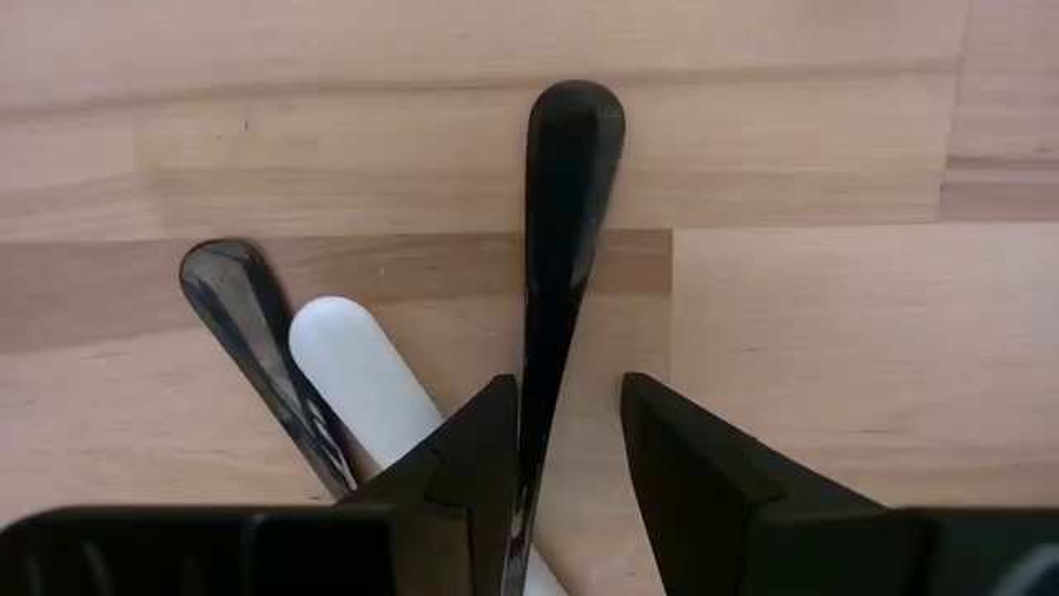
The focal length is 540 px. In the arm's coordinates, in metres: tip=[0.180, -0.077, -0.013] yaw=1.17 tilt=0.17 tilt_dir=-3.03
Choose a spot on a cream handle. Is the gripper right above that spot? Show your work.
Cream handle: pixel (368, 393)
Where the gripper would land: (576, 391)
Error right in the image ≈ -0.041 m
Error up in the image ≈ 0.000 m
Image right, in the arm's axes = (cos(yaw), sin(yaw)) = (cos(1.17), sin(1.17)) = (0.390, 0.921)
Image up, in the arm's axes = (-sin(yaw), cos(yaw)) = (-0.921, 0.390)
Move = error right × image right + error up × image up = -0.041 × (0.390, 0.921) + 0.000 × (-0.921, 0.390) = (-0.016, -0.038) m
Target = tip + move = (0.180, -0.077) + (-0.016, -0.038) = (0.164, -0.115) m
Length of the move = √((-0.016)² + (-0.038)²) = 0.041 m
Lined up (within 0.02 m)? 0.041 ≥ 0.02, so no
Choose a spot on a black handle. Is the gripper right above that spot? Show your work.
Black handle: pixel (560, 232)
Where the gripper would land: (576, 391)
Error right in the image ≈ -0.004 m
Error up in the image ≈ 0.032 m
Image right, in the arm's axes = (cos(yaw), sin(yaw)) = (cos(1.17), sin(1.17)) = (0.390, 0.921)
Image up, in the arm's axes = (-sin(yaw), cos(yaw)) = (-0.921, 0.390)
Move = error right × image right + error up × image up = -0.004 × (0.390, 0.921) + 0.032 × (-0.921, 0.390) = (-0.031, 0.009) m
Target = tip + move = (0.180, -0.077) + (-0.031, 0.009) = (0.149, -0.068) m
Length of the move = √((-0.031)² + 0.009²) = 0.032 m
Lined up (within 0.02 m)? 0.032 ≥ 0.02, so no
